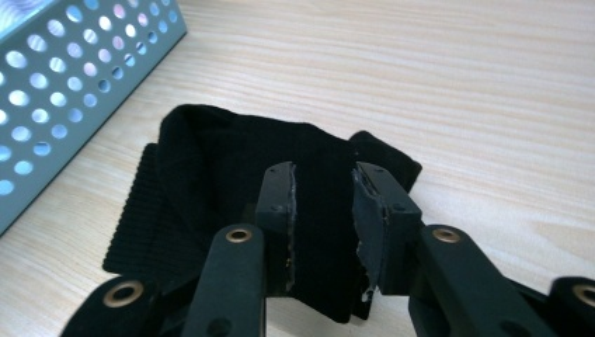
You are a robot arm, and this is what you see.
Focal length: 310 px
depth to the surface at 472,301: 5.0 cm
the surface at 76,209 camera depth: 19.6 cm
sensor-to-surface at 117,205 distance: 19.4 cm
camera depth of the surface at 427,190: 17.7 cm
more distant of the surface at 313,243 / the surface at 476,20: The surface at 476,20
